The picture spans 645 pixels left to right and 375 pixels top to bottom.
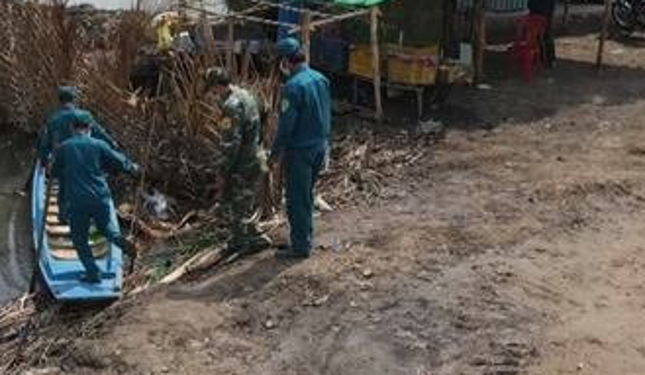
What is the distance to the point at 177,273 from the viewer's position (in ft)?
26.6

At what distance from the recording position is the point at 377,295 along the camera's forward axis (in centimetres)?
720

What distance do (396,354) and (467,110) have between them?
20.1 ft

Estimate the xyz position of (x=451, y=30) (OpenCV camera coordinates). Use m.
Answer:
(2.02, -2.45, 14.73)

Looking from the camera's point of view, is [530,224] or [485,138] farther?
[485,138]

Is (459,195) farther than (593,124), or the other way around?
(593,124)

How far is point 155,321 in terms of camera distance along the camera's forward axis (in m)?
6.94

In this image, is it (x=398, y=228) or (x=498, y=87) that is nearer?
(x=398, y=228)

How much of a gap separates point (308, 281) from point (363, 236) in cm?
116

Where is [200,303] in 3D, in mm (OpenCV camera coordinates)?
(-907, 859, 7221)

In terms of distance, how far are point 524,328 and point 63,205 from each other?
13.1ft

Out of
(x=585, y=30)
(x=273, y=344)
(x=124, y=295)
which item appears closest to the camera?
(x=273, y=344)

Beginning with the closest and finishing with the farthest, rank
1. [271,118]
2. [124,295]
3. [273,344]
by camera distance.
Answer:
1. [273,344]
2. [124,295]
3. [271,118]

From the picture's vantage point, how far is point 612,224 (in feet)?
28.1

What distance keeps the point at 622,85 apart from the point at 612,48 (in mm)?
2592

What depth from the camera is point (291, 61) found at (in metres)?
7.83

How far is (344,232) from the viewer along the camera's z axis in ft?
28.3

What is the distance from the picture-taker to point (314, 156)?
7.75 metres

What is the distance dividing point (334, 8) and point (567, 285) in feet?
25.6

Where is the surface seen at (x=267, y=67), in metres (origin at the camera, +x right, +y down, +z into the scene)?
(-0.77, -1.69, 13.39)

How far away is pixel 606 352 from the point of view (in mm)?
6359

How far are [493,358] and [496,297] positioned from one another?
88 cm

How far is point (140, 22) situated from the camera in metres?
13.0
